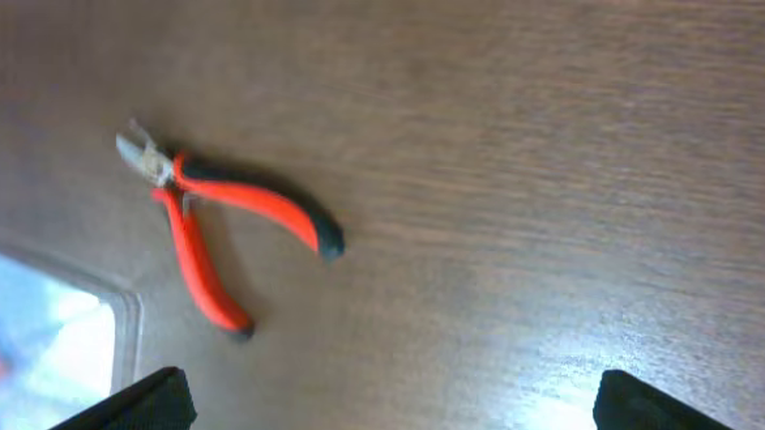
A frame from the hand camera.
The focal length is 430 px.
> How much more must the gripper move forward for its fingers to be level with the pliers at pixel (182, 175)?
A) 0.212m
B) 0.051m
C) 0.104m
C
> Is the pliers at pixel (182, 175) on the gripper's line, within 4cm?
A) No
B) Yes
A
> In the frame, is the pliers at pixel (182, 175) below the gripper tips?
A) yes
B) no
B
